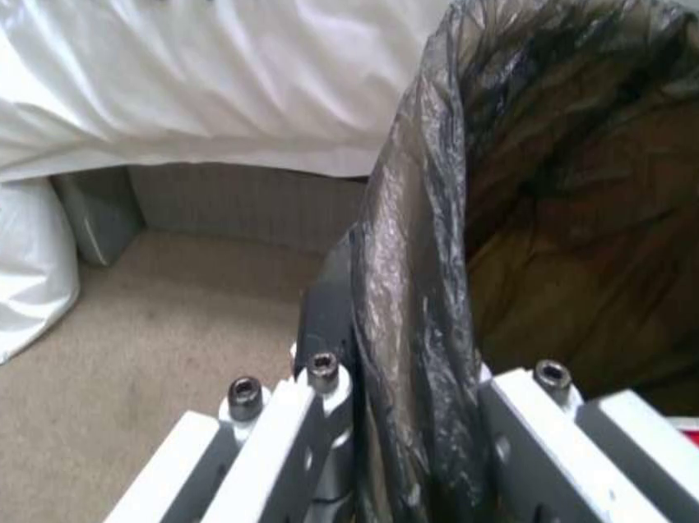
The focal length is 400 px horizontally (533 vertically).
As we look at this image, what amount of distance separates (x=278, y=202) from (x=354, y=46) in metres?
0.357

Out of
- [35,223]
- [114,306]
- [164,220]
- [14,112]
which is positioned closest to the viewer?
[14,112]

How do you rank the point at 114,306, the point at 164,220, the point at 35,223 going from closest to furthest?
1. the point at 35,223
2. the point at 114,306
3. the point at 164,220

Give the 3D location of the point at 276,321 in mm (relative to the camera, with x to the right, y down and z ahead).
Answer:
(-125, 78, 692)

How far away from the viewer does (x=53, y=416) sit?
0.575 m

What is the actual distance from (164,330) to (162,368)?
0.209ft

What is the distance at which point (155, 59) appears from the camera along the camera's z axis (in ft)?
1.609

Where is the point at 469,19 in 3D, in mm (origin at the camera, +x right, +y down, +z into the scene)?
(43, -65, 143)

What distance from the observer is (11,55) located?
0.515 m

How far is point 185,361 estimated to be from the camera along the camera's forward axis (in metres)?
0.638

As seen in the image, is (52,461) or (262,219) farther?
(262,219)

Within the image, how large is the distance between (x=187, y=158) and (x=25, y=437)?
0.378m

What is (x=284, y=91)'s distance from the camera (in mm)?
474

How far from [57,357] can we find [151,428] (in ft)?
0.712

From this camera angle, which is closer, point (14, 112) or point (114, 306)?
point (14, 112)

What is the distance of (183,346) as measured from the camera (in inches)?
25.93

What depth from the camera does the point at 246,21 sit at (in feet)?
1.469

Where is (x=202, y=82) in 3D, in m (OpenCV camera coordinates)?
(-0.182, -0.167, 0.491)

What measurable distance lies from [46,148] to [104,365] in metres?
0.263

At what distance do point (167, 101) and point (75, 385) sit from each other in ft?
1.206

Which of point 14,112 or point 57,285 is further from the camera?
point 57,285

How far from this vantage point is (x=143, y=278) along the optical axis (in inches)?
29.62

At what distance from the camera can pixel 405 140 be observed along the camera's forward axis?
125mm
